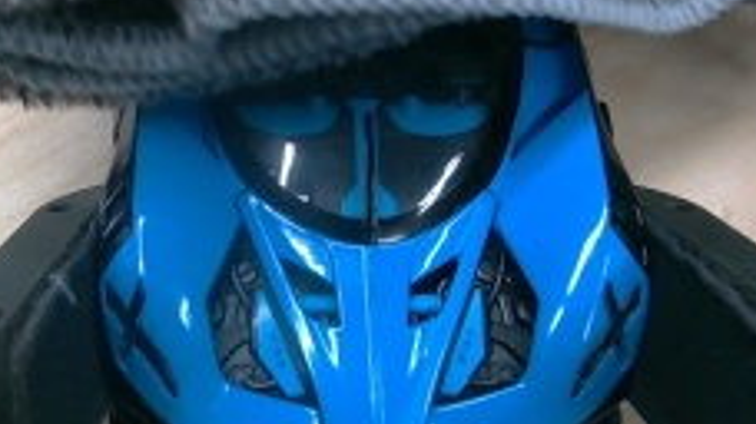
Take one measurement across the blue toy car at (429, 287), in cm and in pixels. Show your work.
Actual span ~ 6.0 cm
Edges: (110, 372), (642, 232)
Span in pixels = sqrt((642 - 110)**2 + (372 - 232)**2) = 550 px
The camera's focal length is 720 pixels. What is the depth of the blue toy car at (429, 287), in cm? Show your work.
Distance = focal length * actual span / span in pixels = 720 * 6.0 / 550 = 7.9 cm
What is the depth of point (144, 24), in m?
0.072
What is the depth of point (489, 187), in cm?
8.1
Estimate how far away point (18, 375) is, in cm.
6.3
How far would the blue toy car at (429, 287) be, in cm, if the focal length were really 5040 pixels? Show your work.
Distance = focal length * actual span / span in pixels = 5040 * 6.0 / 550 = 55.0 cm
